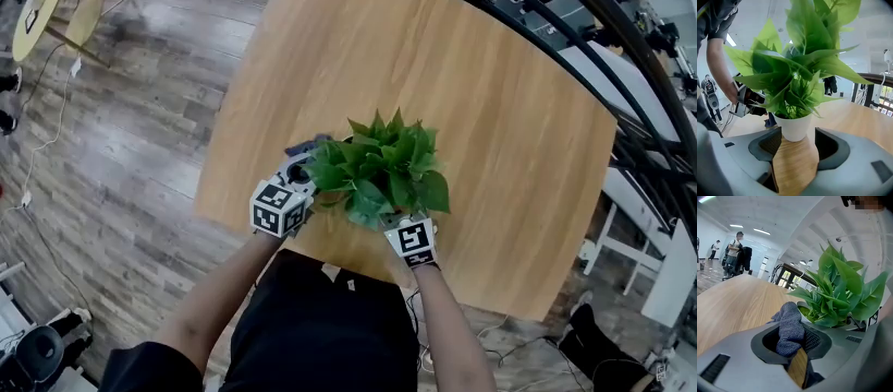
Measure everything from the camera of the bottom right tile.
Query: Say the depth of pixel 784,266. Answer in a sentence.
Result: Measured from the camera, pixel 784,266 is 2.2 ft away.
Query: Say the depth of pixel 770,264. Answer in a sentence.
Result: Measured from the camera, pixel 770,264 is 16.8 ft away.
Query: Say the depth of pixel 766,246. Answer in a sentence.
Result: Measured from the camera, pixel 766,246 is 11.0 ft away.
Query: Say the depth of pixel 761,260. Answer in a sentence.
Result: Measured from the camera, pixel 761,260 is 11.9 ft away.
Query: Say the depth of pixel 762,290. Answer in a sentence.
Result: Measured from the camera, pixel 762,290 is 1.1 ft away.
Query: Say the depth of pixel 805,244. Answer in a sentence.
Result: Measured from the camera, pixel 805,244 is 10.5 ft away.
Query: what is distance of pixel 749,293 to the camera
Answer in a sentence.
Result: Seen from the camera, pixel 749,293 lies at a depth of 0.8 ft.
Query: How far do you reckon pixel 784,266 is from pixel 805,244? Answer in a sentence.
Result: From pixel 784,266 to pixel 805,244 it is 13.3 ft.
